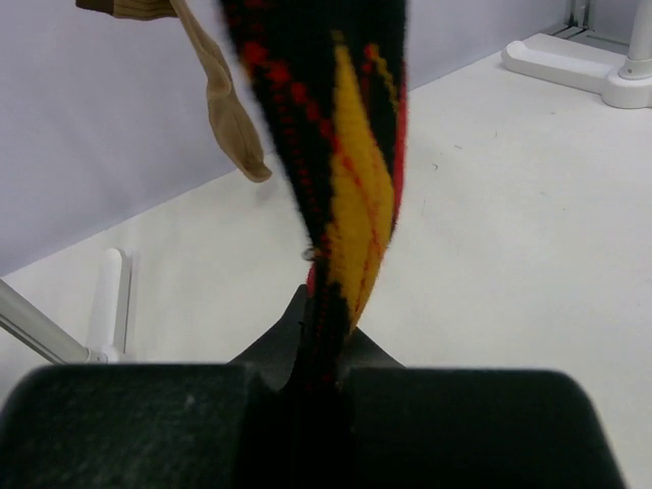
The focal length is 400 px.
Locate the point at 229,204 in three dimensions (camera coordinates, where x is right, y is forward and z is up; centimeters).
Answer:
(-12.9, 53.0, 5.6)

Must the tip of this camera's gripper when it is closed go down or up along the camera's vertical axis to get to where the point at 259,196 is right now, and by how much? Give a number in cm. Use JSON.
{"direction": "up", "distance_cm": 8.4}

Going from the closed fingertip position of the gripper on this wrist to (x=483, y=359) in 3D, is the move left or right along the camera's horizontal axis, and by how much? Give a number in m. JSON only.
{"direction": "right", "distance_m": 0.113}

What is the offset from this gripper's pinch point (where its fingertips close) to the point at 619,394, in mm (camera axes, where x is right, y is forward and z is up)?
(180, 89, -71)

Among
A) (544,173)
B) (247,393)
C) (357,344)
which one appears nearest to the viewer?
(247,393)

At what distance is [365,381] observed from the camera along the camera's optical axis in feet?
0.11

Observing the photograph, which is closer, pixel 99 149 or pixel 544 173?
pixel 544 173

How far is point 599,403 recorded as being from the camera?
239 mm

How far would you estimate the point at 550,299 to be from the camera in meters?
0.30

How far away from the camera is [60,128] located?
1.720 ft

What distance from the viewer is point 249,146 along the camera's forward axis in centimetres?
42.2

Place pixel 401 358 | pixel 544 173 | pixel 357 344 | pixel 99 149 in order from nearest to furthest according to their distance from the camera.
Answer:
pixel 357 344, pixel 401 358, pixel 544 173, pixel 99 149

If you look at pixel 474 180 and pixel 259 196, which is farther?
pixel 259 196

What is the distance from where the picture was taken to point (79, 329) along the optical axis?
0.44 meters

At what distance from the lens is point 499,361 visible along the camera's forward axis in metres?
0.28

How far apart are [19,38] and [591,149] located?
2.097ft

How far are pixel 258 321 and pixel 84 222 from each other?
0.40 meters

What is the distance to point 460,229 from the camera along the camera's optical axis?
37.3 cm

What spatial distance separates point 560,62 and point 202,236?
49.2 cm

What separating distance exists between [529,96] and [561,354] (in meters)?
0.36

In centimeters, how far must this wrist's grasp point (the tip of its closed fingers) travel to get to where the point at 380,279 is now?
21.7

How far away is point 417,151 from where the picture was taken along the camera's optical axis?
1.584 feet

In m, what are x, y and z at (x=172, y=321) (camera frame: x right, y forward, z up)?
(-0.157, 0.405, -0.076)

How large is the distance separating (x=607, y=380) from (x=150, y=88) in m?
0.58

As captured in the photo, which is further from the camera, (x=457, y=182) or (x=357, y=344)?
(x=457, y=182)

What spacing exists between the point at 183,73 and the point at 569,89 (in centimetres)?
48.8

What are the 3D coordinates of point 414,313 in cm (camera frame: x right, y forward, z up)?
(7.1, 32.4, -5.4)
